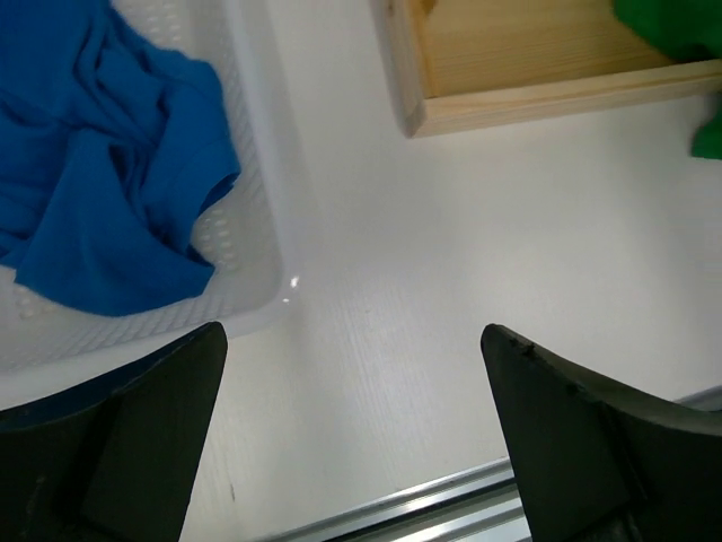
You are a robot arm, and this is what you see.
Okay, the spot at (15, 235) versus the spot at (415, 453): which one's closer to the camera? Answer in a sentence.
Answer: The spot at (15, 235) is in front.
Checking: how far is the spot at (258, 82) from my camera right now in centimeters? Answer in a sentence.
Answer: I'd estimate 28 centimetres.
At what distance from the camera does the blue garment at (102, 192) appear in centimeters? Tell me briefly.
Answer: Somewhere near 30 centimetres.
